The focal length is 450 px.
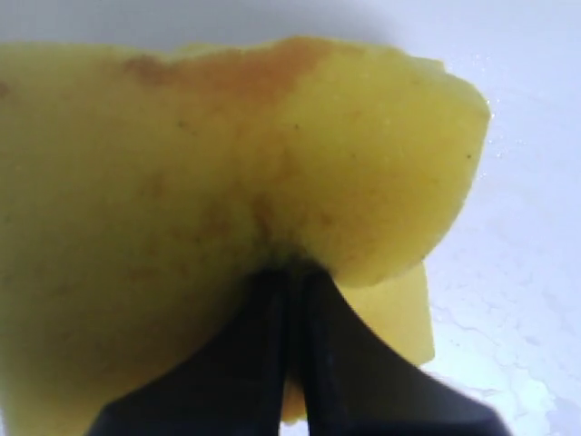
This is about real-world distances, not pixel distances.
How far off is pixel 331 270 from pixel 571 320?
0.11 metres

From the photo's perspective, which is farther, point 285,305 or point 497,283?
point 497,283

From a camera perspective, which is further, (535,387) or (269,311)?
(535,387)

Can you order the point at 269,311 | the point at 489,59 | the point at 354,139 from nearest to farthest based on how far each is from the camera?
the point at 269,311
the point at 354,139
the point at 489,59

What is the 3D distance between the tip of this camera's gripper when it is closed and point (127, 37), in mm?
99

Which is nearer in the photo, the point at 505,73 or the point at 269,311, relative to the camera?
the point at 269,311

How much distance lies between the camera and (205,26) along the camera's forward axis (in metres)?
0.14

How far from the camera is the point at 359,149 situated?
119 mm

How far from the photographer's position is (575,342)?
0.17 meters

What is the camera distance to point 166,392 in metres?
0.06

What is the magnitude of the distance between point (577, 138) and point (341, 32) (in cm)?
9.5

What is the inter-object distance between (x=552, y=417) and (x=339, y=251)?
0.407 feet

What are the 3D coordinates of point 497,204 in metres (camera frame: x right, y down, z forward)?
(0.075, 0.002, 0.162)

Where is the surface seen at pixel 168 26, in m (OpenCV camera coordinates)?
(-0.037, -0.053, 0.139)

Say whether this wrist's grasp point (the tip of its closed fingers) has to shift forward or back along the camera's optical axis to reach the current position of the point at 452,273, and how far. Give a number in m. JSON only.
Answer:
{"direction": "forward", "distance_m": 0.042}

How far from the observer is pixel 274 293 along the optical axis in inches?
3.89

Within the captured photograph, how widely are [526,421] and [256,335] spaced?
0.478 ft

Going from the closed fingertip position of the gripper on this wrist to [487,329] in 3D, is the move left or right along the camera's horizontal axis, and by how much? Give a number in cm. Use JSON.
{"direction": "right", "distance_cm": 7.2}

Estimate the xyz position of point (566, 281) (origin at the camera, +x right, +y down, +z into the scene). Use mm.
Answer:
(104, 30, 170)

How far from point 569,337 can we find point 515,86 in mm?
97

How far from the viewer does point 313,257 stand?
11.9 centimetres

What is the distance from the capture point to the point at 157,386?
2.46 inches

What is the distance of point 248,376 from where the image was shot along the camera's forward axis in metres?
0.07

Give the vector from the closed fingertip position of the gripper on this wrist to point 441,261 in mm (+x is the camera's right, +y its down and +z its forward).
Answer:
(53, -12, 41)

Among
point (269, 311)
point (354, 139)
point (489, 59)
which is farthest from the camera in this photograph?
point (489, 59)

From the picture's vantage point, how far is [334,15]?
0.15 meters

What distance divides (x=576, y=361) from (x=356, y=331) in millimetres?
138
